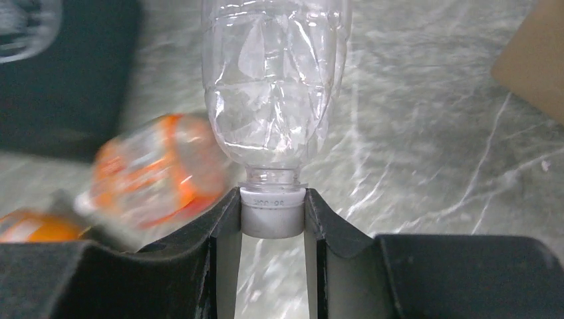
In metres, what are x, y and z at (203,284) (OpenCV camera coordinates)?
(-0.022, 0.033, 0.075)

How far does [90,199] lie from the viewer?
40.2cm

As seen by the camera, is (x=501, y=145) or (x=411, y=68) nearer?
(x=501, y=145)

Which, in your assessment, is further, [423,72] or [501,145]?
[423,72]

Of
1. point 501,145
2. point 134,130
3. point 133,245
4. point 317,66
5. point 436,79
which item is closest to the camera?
point 317,66

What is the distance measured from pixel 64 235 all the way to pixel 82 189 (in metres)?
0.07

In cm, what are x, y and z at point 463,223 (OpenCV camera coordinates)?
(17.1, 6.3, 27.6)

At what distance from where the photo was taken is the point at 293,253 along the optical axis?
31.3 cm

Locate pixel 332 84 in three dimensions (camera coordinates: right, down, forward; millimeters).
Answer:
(19, -31, 121)

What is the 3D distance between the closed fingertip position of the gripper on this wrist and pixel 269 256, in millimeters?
194

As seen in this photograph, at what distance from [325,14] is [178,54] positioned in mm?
353

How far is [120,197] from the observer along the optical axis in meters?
0.33

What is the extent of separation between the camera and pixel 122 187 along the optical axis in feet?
1.09

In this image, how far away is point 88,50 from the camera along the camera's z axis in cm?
34.6

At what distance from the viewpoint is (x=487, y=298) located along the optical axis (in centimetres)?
3.0

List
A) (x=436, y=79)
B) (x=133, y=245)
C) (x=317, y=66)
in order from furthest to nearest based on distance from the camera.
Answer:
(x=133, y=245)
(x=436, y=79)
(x=317, y=66)

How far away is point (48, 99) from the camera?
0.30 m

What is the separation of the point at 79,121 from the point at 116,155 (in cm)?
5.9

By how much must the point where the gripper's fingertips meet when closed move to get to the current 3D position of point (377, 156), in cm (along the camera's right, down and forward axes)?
(10.3, -2.1, 16.1)

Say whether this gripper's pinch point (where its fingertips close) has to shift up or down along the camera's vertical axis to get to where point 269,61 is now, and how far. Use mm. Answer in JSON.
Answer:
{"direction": "up", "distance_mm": 57}

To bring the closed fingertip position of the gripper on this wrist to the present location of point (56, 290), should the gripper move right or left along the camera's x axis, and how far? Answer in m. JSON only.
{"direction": "left", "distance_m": 0.020}

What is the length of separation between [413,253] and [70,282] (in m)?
0.04

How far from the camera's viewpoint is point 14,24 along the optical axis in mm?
267

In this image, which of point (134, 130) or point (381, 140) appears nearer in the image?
point (381, 140)

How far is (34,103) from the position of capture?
0.951 feet

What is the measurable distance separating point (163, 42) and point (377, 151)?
0.34m
